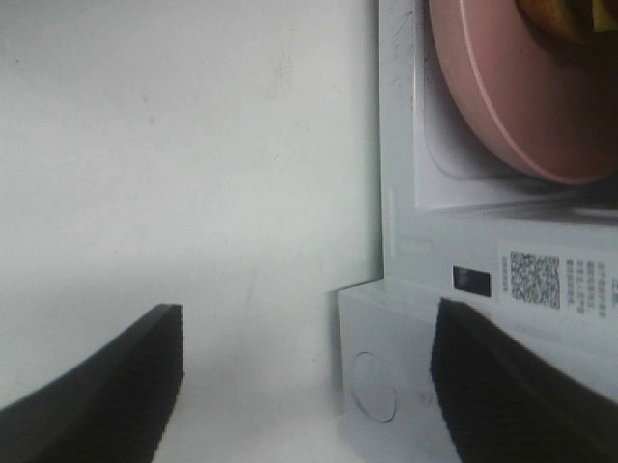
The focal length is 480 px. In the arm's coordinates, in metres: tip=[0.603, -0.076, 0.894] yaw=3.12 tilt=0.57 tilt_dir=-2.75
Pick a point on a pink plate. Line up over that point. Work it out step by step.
Pink plate: at (535, 95)
Going straight down, the gripper lands at: (159, 240)
Error right in the picture: about 0.216 m
Error up in the picture: about 0.078 m
Picture right, in the arm's axes = (cos(yaw), sin(yaw)) = (cos(3.12), sin(3.12)) = (-1.000, 0.022)
Picture up, in the arm's axes = (-sin(yaw), cos(yaw)) = (-0.022, -1.000)
Move = error right * picture right + error up * picture up = 0.216 * (-1.000, 0.022) + 0.078 * (-0.022, -1.000) = (-0.218, -0.073) m
Target = tip + move = (0.603, -0.076) + (-0.218, -0.073) = (0.385, -0.149) m
Length of the move = sqrt((-0.218)^2 + (-0.073)^2) = 0.230 m
Lined up to begin with (within 0.02 m)? 0.230 >= 0.02, so no
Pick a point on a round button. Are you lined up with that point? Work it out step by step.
Round button: at (374, 393)
Going straight down, the gripper lands at: (159, 240)
Error right in the picture: about 0.094 m
Error up in the picture: about -0.081 m
Picture right, in the arm's axes = (cos(yaw), sin(yaw)) = (cos(3.12), sin(3.12)) = (-1.000, 0.022)
Picture up, in the arm's axes = (-sin(yaw), cos(yaw)) = (-0.022, -1.000)
Move = error right * picture right + error up * picture up = 0.094 * (-1.000, 0.022) + (-0.081) * (-0.022, -1.000) = (-0.092, 0.083) m
Target = tip + move = (0.603, -0.076) + (-0.092, 0.083) = (0.511, 0.007) m
Length of the move = sqrt((-0.092)^2 + 0.083^2) = 0.124 m
Lined up (within 0.02 m)? 0.124 >= 0.02, so no
